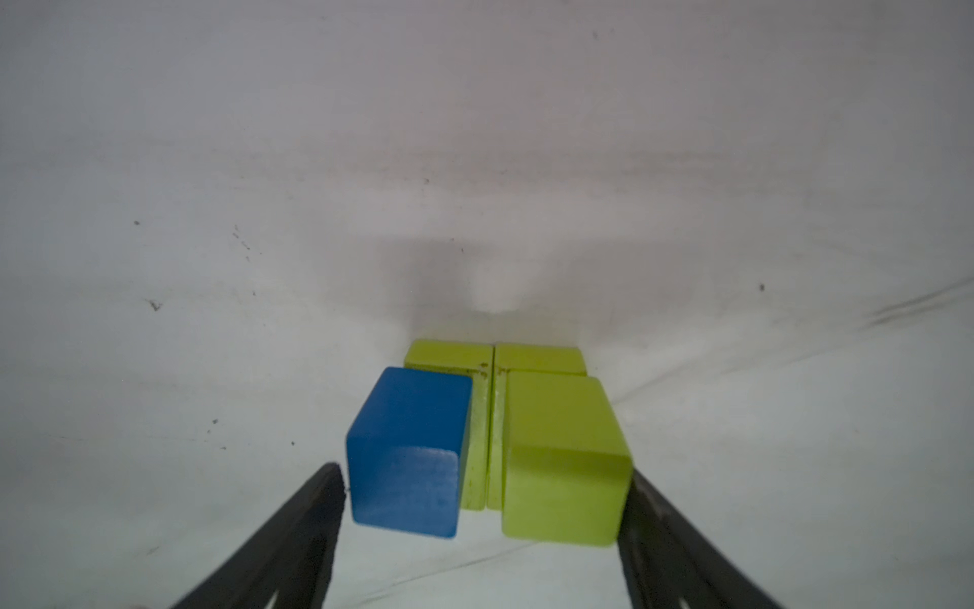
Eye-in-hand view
Query: To make space for a caption beside the lime-green cube located at <566, 451>, away from the small blue wooden cube located at <407, 434>, should the image be padded on the right or left edge?
Result: Right
Query: Reading the scene right to left like a line of text, which comes first, the lime-green cube located at <566, 451> or the small blue wooden cube located at <407, 434>?
Result: The lime-green cube
